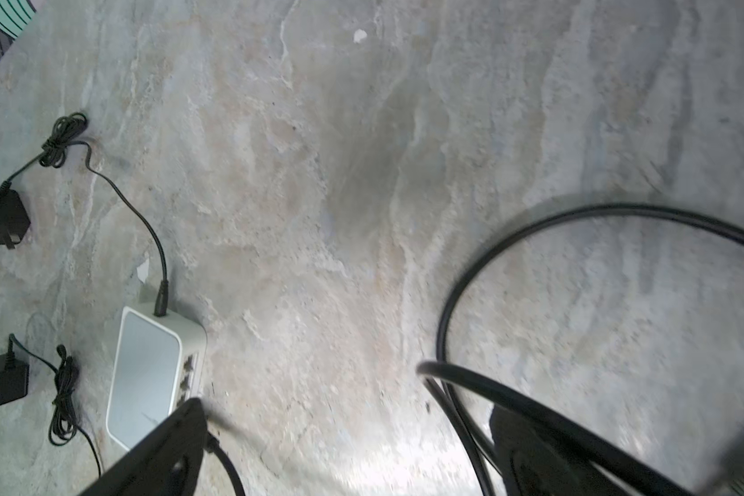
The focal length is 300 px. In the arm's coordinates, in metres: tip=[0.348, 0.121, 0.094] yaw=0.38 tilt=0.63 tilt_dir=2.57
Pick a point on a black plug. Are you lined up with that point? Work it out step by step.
Black plug: at (2, 374)
Where the gripper would land if lowered vertically: (405, 339)
Offset right in the picture ~ -0.421 m
Offset up in the picture ~ -0.070 m
Picture right, in the arm's axes = (cos(yaw), sin(yaw)) = (cos(0.38), sin(0.38)) = (0.929, 0.371)
Picture up, in the arm's axes = (-sin(yaw), cos(yaw)) = (-0.371, 0.929)
Move = offset right * picture right + offset up * picture up = -0.421 * (0.929, 0.371) + (-0.070) * (-0.371, 0.929) = (-0.365, -0.221) m
Goal = tip + move = (0.348, 0.121) + (-0.365, -0.221) = (-0.017, -0.100) m
Distance to move = sqrt((-0.365)**2 + (-0.221)**2) = 0.427 m
Lined up (within 0.02 m)? 0.427 >= 0.02, so no
